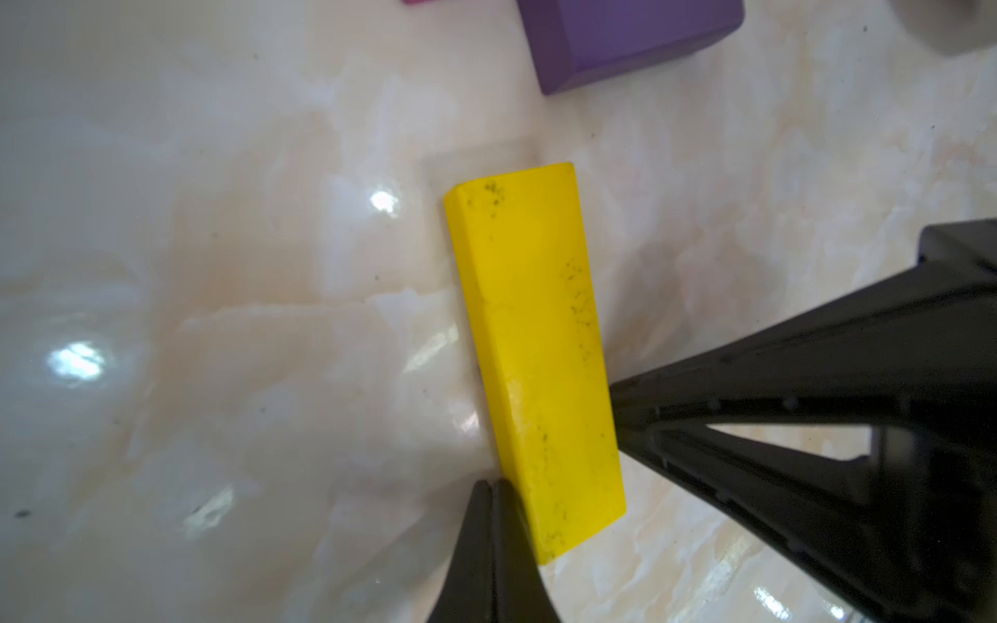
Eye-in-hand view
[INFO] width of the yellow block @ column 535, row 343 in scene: 3 cm.
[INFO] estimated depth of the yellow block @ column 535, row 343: 8 cm.
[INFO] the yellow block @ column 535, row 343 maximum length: 9 cm.
